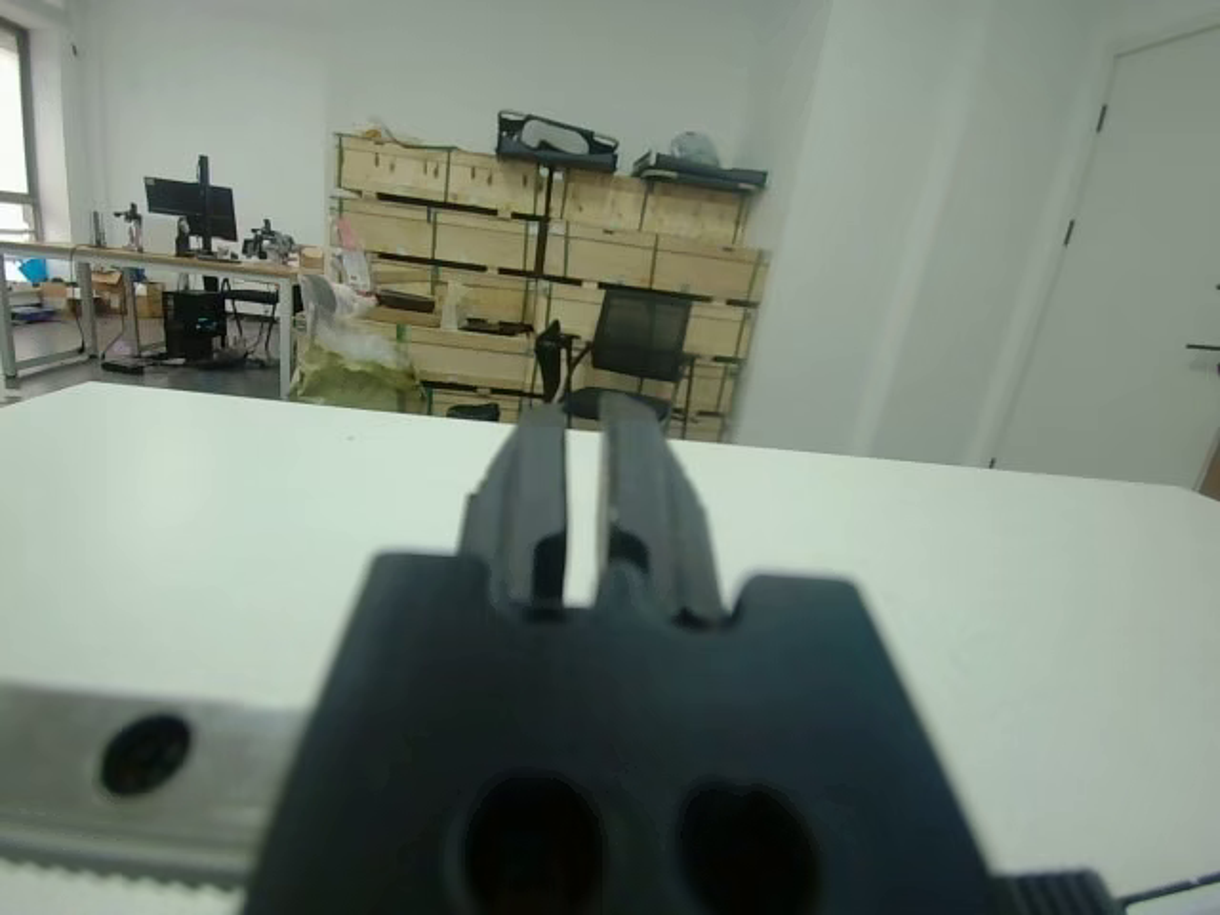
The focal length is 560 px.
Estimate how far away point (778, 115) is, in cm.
258.6
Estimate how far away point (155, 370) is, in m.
3.174
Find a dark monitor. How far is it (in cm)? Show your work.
Pixel: (172, 199)
Edge pixels: (147, 201), (232, 214)
Span in pixels = sqrt((232 - 147)^2 + (214 - 201)^2) = 86 px
Physical span ≈ 47.1 cm
Depth = focal length * physical span / span in pixels = 560 * 47.1 / 86 = 306.7 cm
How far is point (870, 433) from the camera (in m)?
2.646
